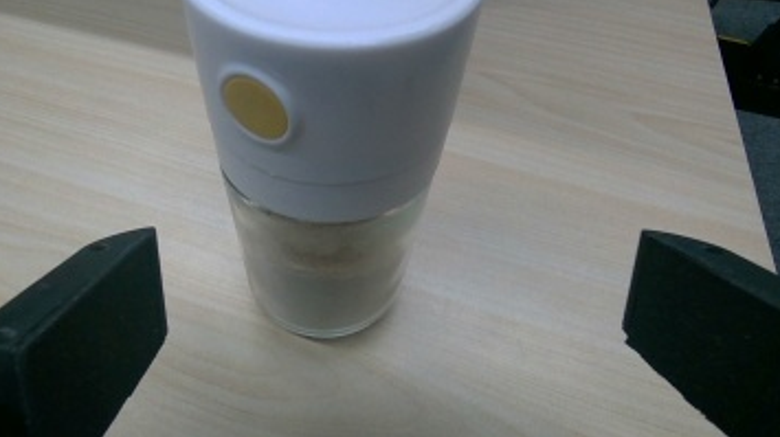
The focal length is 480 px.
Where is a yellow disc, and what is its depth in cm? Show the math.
Location: (253, 104)
Edges: (229, 80), (283, 135)
Size in the image = √((283 − 229)² + (135 − 80)²) = 77 px
Real size ≈ 1.7 cm
Distance from the camera = focal length × real size ÷ size in the image = 480 × 1.7 ÷ 77 = 10.6 cm
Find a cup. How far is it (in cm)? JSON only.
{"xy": [330, 29], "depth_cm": 9.4}
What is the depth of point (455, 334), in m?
0.22
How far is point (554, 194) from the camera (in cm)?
27.5
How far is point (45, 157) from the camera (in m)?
0.27
